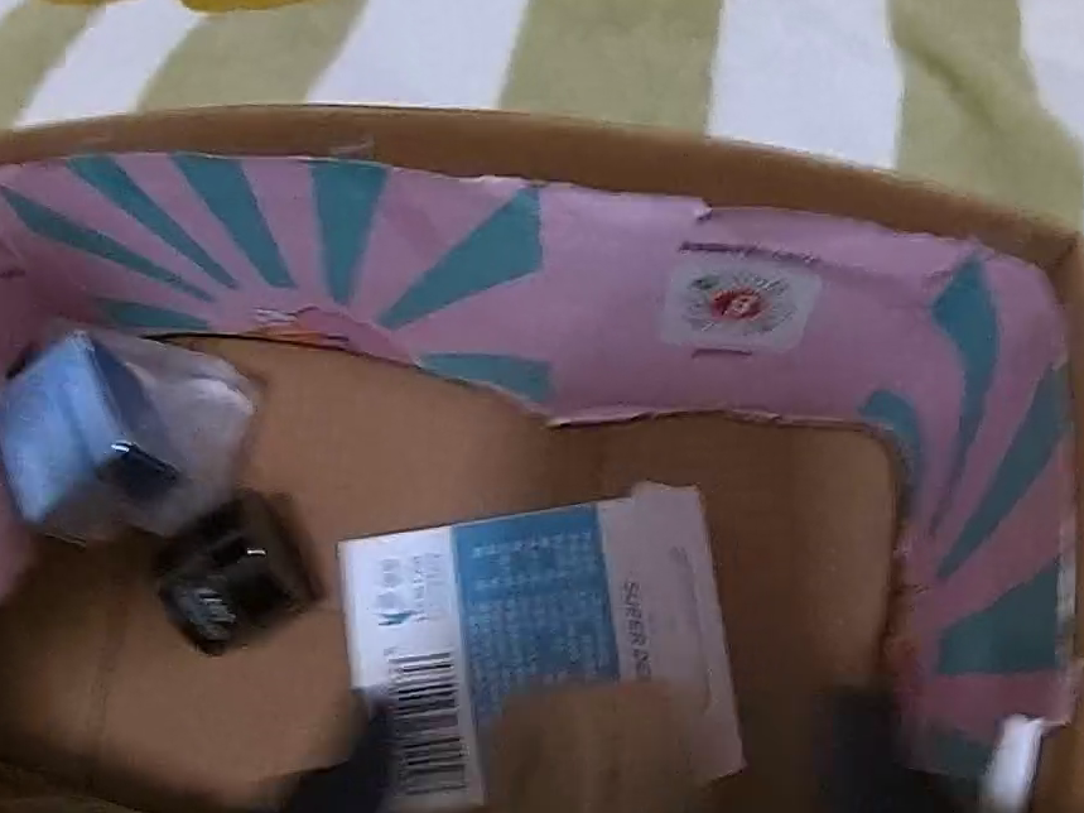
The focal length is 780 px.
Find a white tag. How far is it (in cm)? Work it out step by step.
Position in the image: (726, 302)
Edge pixels: (666, 295), (813, 306)
Apparent size = √((813 - 666)² + (306 - 295)²) = 147 px
Physical size ≈ 2.9 cm
Depth = focal length · physical size / apparent size = 780 · 2.9 / 147 = 15.4 cm
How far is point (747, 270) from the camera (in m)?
0.137
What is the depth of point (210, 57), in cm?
23.0
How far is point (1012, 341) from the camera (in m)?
0.129
